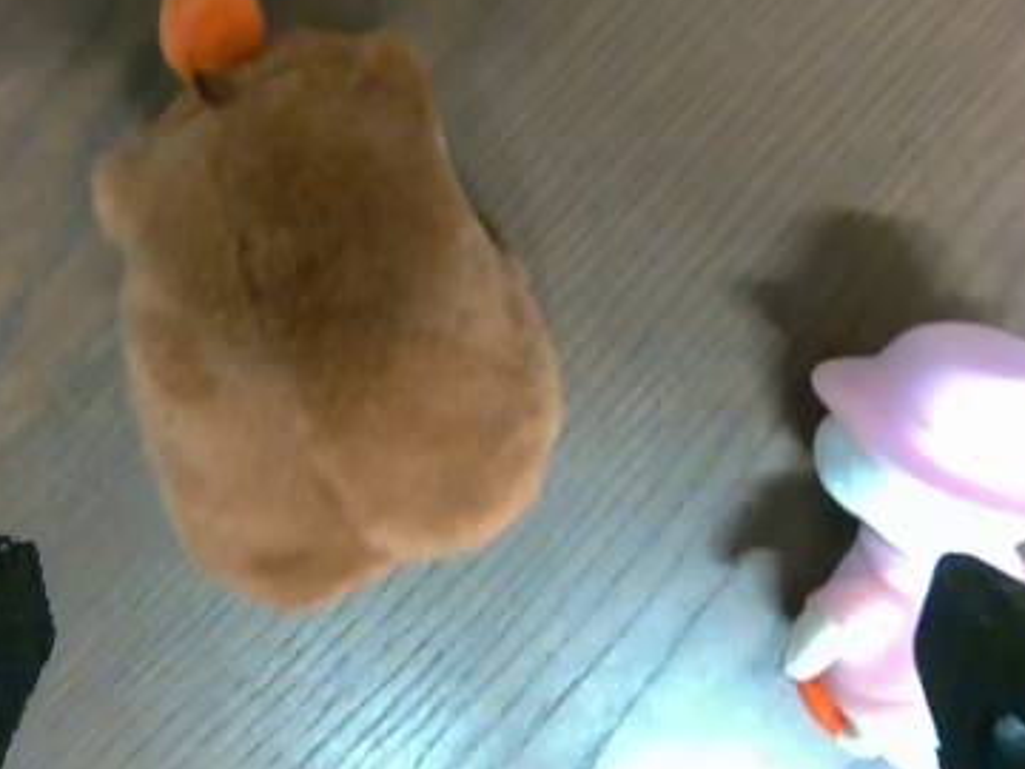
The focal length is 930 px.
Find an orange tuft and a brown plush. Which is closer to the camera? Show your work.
Orange tuft: at (209, 27), depth ≈ 18.1 cm
Brown plush: at (343, 365), depth ≈ 14.6 cm
Comparison: 14.6 < 18.1
Closer to the camera: brown plush
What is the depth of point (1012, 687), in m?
0.079
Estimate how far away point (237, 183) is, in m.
0.153
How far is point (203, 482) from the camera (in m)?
0.151
